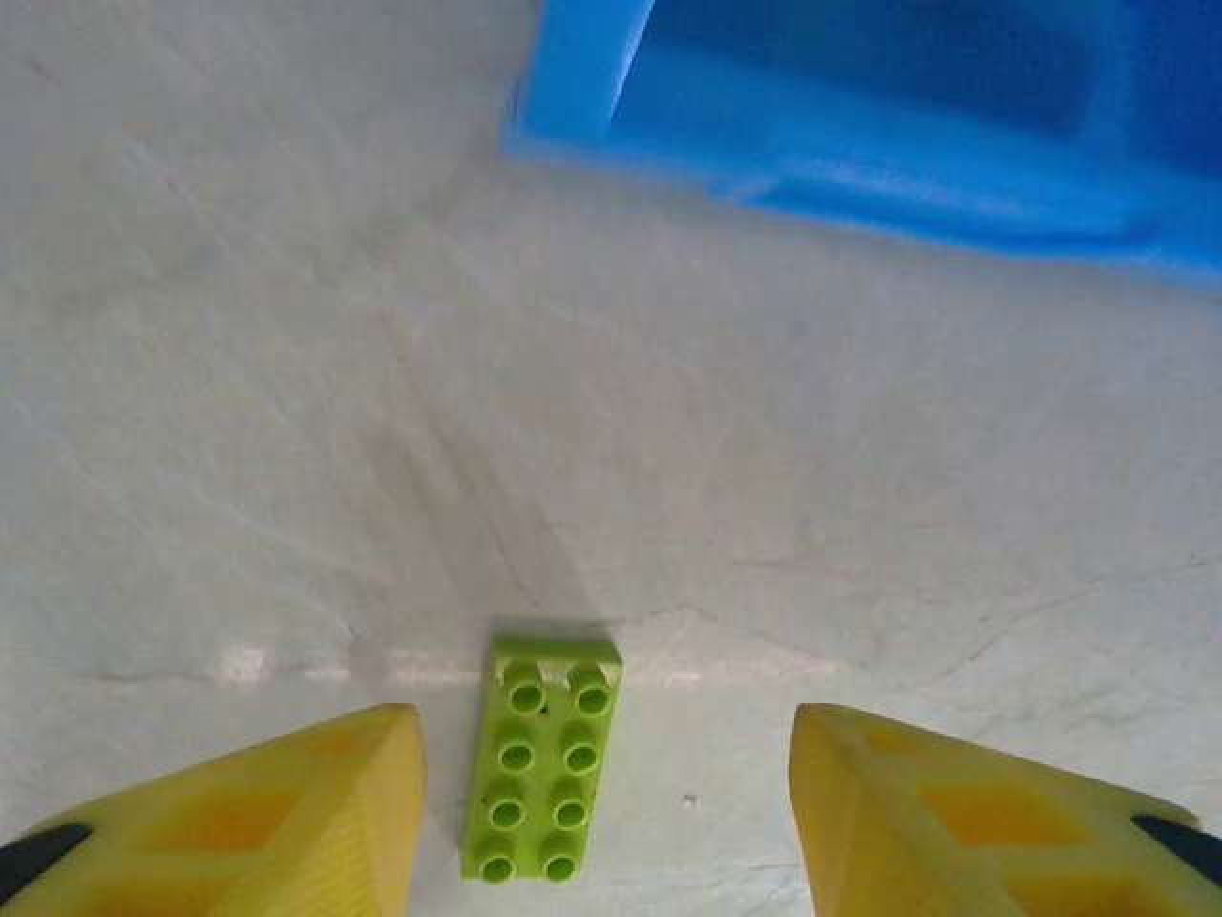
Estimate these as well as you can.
Given a 7.6 cm finger opening, is the green lego near (548, 692) narrow enough? Reply YES or NO.

YES

If the green lego near (548, 692) stays put, does the blue tray near (825, 138) need a nudge closer to the camera or farther from the camera to meet it?

farther

Horizontal direction for moving the blue tray near (825, 138) to the green lego near (548, 692)? (left/right)

left

